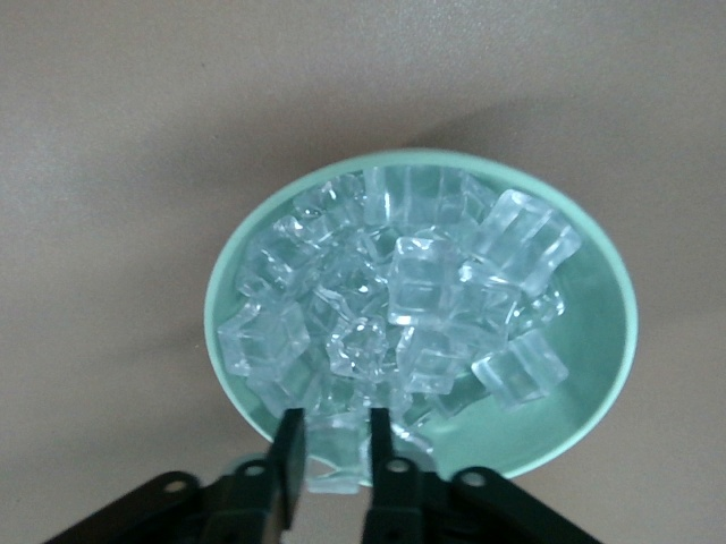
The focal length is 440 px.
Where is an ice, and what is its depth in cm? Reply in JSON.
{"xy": [520, 374], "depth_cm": 15.1}
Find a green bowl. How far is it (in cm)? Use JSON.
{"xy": [593, 337], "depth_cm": 14.0}
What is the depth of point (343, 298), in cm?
15.7
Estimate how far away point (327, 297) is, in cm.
15.7
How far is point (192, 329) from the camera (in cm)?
20.4
